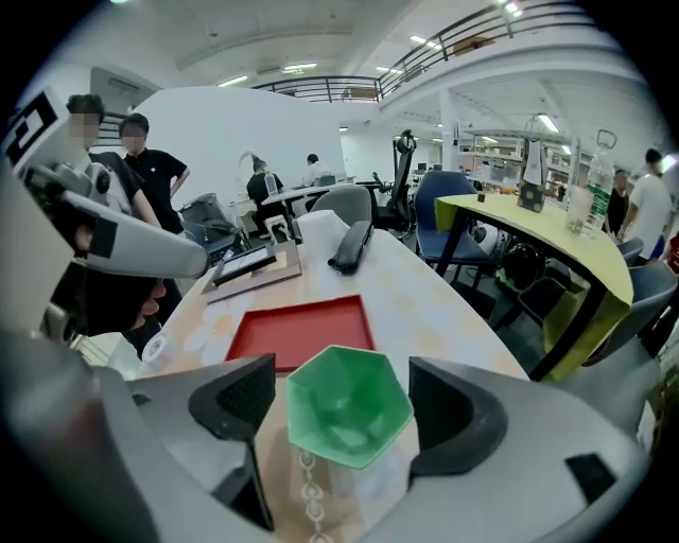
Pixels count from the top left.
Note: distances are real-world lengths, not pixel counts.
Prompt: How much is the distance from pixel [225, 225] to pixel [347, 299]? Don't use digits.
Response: two thousand four hundred six millimetres

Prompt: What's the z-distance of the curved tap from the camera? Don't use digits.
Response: curved tap not found

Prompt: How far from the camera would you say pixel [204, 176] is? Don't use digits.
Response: one thousand eight hundred sixty millimetres

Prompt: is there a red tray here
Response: yes

